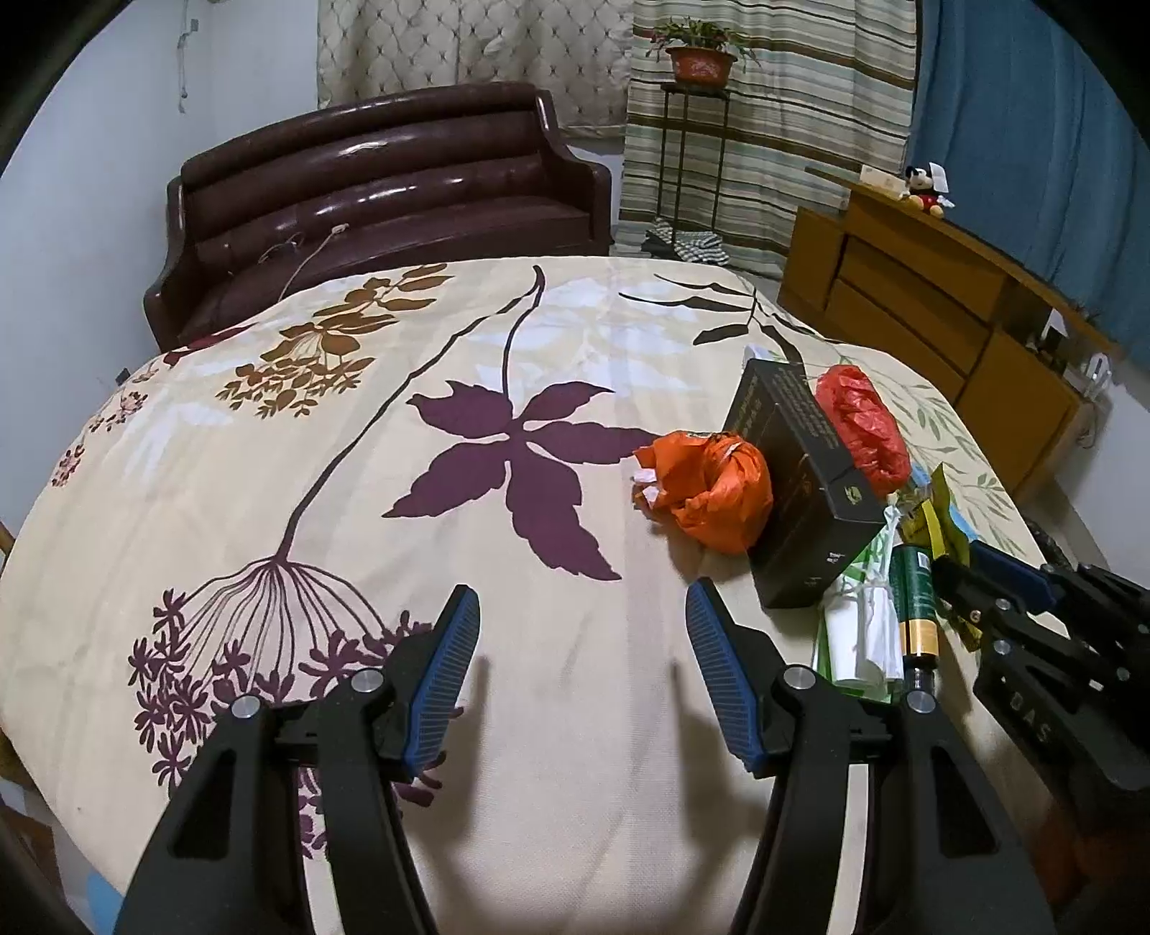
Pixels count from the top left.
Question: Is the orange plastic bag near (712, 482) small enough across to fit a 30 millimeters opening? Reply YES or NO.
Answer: NO

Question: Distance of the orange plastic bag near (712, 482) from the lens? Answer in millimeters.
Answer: 150 millimeters

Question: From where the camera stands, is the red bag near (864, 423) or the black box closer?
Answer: the black box

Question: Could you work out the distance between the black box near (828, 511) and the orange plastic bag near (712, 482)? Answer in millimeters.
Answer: 44 millimeters

